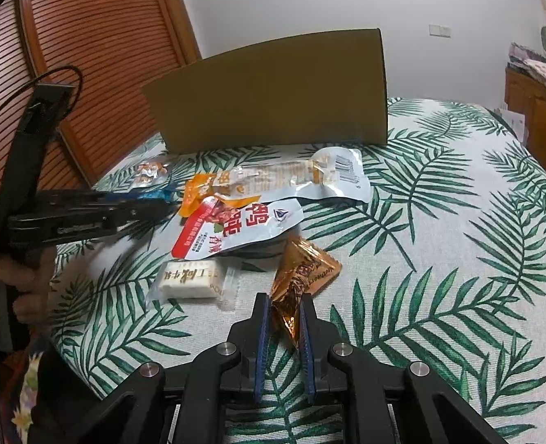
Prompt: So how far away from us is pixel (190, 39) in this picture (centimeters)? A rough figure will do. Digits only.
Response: 165

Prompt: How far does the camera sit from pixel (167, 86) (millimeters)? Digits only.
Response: 268

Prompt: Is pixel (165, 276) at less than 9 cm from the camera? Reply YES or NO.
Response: NO

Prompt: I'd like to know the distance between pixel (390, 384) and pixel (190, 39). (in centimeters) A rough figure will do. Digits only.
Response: 238

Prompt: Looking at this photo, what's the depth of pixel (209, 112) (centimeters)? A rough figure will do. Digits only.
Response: 28

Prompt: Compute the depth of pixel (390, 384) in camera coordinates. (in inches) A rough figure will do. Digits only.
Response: 2

